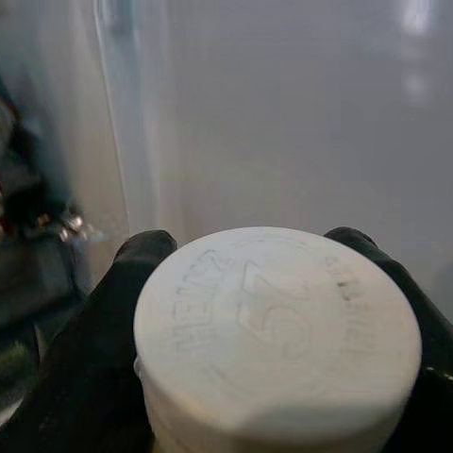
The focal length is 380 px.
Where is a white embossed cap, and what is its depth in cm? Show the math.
Pixel: (277, 340)
Edge pixels: (136, 340), (419, 340)
Span in the image = 419 − 136 = 283 px
Physical span ≈ 4.1 cm
Distance from the camera = focal length × physical span ÷ span in the image = 380 × 4.1 ÷ 283 = 5.5 cm
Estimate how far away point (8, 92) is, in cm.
44.8
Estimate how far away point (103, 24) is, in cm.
26.7
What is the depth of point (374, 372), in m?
0.052
